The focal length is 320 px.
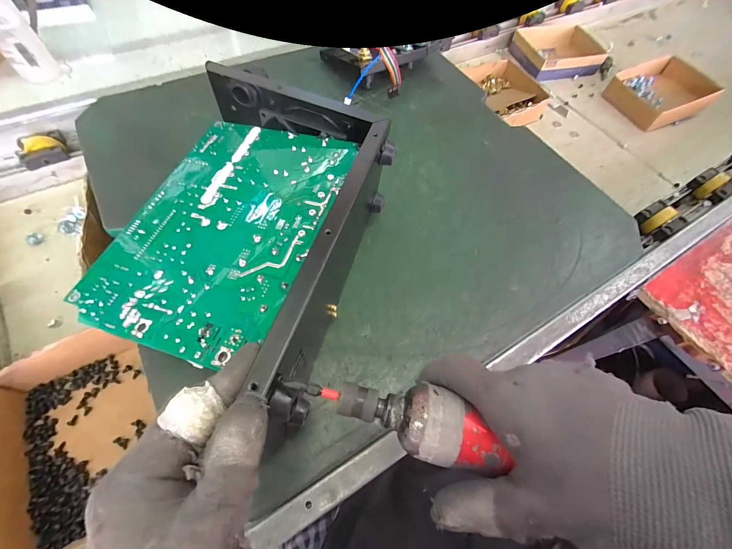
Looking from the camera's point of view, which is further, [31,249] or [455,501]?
[31,249]

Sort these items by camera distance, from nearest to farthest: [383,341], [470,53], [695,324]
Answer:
[383,341] < [695,324] < [470,53]

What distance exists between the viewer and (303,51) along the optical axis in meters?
0.55

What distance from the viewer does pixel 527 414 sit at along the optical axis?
146mm

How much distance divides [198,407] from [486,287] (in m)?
0.30

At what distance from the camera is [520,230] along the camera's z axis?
1.298 ft

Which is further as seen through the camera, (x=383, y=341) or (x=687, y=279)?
(x=687, y=279)

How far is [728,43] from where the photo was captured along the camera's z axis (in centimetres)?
89.9

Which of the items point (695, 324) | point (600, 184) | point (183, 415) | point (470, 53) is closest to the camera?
point (183, 415)

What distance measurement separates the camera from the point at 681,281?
1.297 feet

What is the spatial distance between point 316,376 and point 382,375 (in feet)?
0.21

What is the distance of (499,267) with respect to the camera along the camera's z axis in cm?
37.8

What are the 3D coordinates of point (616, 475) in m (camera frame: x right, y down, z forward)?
(0.100, 0.080, 0.126)

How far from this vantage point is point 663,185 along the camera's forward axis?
0.57 m

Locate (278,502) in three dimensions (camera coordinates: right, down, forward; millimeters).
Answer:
(-72, 187, 260)

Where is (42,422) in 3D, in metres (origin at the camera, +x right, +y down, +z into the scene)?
(-0.352, 0.161, 0.346)

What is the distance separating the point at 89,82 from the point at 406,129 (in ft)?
1.65

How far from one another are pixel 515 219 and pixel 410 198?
13.6cm

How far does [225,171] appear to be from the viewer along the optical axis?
0.29m

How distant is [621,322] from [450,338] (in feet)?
0.96

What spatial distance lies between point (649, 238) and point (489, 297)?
12.76 inches

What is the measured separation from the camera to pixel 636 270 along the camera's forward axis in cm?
39.2
